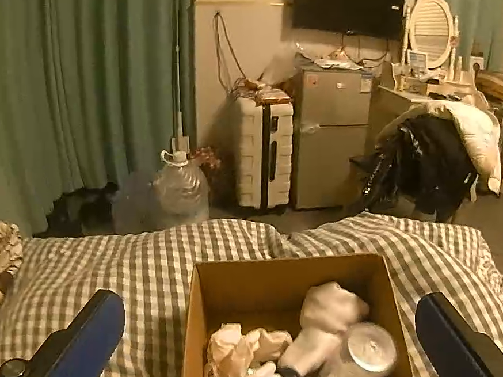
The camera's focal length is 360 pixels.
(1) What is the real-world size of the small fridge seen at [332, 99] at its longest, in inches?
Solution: About 31.4 inches, I think.
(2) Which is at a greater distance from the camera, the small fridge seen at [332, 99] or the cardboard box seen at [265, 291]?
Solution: Looks like the small fridge.
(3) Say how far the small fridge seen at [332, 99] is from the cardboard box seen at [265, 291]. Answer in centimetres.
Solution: Roughly 155.7 centimetres.
